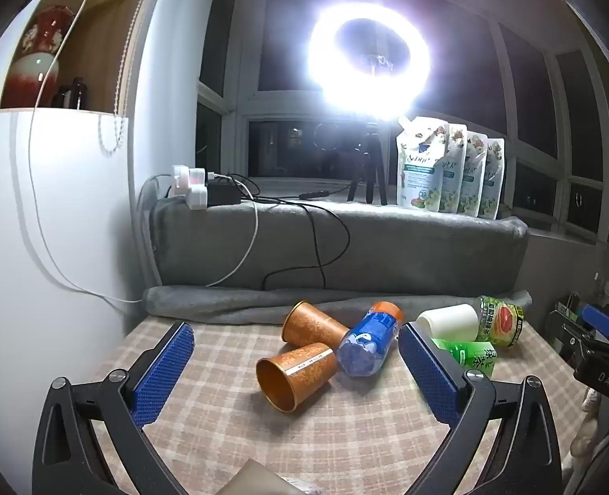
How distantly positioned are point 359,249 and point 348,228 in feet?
0.141

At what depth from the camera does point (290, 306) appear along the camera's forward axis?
0.409 meters

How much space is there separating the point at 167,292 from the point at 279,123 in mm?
968

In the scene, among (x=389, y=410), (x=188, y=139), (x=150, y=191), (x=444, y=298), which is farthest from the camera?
(x=188, y=139)

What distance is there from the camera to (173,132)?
521mm

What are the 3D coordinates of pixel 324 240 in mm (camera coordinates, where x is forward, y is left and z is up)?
(407, -33, 11)

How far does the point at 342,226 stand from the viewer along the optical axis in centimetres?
40.1

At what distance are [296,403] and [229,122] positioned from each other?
1119 millimetres

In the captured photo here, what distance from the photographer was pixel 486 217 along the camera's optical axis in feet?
1.667

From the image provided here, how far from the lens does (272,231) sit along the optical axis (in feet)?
1.335

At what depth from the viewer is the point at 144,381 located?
0.061 m

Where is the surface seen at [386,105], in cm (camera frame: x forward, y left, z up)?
(42.9, -17.3, 29.7)

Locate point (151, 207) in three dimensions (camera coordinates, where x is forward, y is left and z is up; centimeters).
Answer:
(40.9, 30.1, 8.1)

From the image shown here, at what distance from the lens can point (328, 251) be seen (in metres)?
0.412

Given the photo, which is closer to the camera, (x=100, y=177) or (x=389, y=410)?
(x=389, y=410)

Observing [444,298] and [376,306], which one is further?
[444,298]

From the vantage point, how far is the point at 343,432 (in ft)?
0.700

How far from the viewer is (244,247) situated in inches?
16.39

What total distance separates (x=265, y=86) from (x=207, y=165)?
18.48 inches

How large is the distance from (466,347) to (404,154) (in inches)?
16.86

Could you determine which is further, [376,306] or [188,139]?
[188,139]

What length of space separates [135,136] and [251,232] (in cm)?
32.4

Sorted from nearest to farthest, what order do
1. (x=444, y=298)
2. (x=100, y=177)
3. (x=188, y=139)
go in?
(x=100, y=177), (x=444, y=298), (x=188, y=139)
